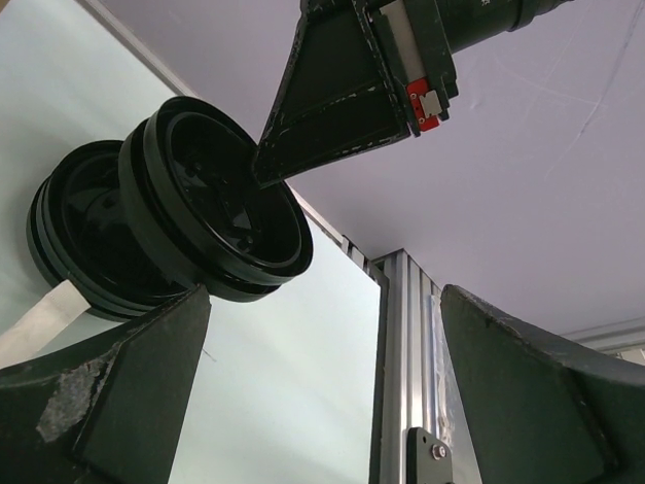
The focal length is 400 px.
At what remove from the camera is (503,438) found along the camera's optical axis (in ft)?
0.315

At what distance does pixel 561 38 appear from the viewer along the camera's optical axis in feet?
1.020

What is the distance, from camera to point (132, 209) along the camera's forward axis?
0.148 meters

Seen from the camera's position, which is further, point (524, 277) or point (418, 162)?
point (524, 277)

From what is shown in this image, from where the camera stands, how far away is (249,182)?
0.665 ft

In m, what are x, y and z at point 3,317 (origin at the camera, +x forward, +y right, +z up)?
(0.170, -0.136, -0.032)

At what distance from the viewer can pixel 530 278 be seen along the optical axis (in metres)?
0.525

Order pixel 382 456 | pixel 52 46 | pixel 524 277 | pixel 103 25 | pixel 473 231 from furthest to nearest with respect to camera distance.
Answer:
pixel 524 277, pixel 473 231, pixel 382 456, pixel 103 25, pixel 52 46

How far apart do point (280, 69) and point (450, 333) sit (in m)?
0.301

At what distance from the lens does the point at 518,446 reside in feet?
0.290

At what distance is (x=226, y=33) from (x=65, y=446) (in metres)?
0.348

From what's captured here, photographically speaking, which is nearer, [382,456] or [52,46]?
[52,46]

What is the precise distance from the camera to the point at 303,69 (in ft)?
0.583

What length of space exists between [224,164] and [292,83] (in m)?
0.050

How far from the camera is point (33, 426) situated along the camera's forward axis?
2.43 inches

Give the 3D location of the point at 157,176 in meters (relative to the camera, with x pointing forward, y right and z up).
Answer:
(0.143, -0.058, 0.023)

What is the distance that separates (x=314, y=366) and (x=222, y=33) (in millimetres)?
286

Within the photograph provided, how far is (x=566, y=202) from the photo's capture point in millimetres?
425

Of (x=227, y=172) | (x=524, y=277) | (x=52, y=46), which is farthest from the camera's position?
(x=524, y=277)

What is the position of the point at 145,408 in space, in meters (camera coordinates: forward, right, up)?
(0.098, -0.044, -0.041)

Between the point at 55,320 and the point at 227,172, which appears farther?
the point at 227,172

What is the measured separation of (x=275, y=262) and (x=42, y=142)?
144 mm

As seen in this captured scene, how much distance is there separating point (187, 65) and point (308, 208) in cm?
17.5
